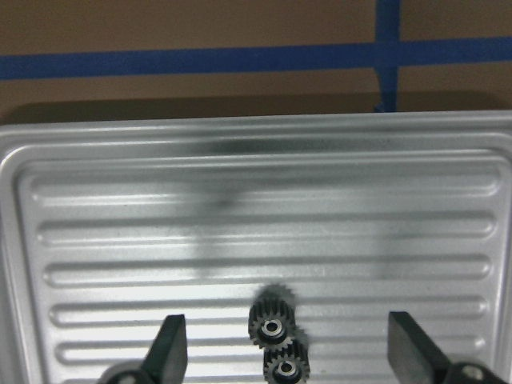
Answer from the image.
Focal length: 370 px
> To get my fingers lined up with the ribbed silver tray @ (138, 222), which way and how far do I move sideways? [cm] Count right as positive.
-6.7
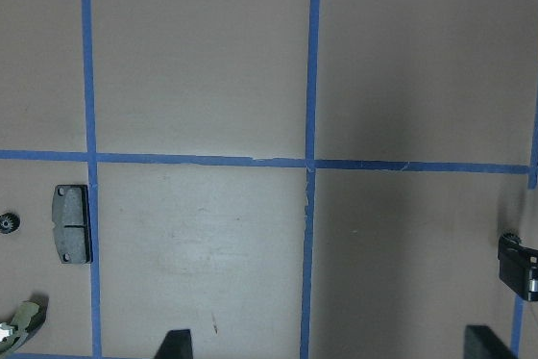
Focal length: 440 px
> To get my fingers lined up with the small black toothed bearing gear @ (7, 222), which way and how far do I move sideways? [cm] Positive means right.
-30.8
